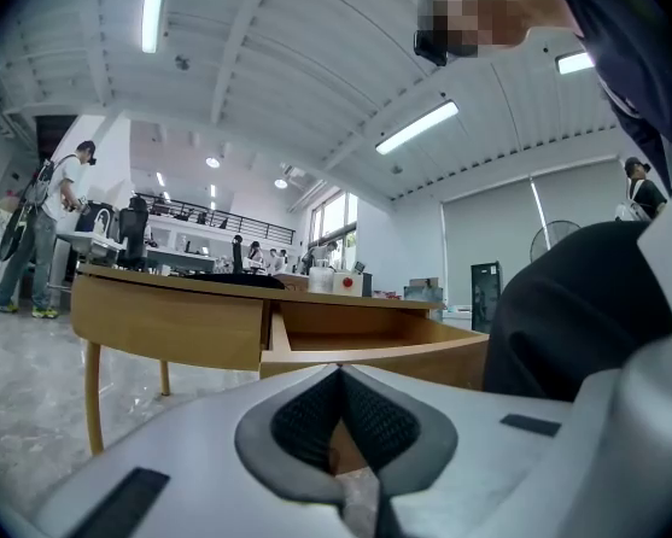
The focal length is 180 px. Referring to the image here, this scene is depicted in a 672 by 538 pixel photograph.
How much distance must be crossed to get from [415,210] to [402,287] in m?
1.751

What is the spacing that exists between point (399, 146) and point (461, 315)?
118.60 inches

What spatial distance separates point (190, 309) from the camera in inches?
9.35

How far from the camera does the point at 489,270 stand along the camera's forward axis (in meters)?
2.023

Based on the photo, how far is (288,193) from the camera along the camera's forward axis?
6.395m

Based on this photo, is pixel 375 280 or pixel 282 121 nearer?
pixel 282 121

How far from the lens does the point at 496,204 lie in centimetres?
258.9

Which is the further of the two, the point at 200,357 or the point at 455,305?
the point at 455,305

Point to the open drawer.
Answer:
(370, 345)

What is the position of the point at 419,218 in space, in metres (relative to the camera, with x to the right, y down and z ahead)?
(1.808, -1.103, 3.699)

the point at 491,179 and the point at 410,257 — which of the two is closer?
the point at 491,179

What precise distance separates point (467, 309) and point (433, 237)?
1.540 metres

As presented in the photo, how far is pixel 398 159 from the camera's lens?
9.577 feet

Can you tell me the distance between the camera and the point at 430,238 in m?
3.448

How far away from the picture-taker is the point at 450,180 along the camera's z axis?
311.2 centimetres

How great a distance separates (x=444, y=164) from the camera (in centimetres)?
281.1

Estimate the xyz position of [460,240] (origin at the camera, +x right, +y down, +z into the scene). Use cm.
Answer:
(238.0, -56.1, 307.9)

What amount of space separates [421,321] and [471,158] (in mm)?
3676
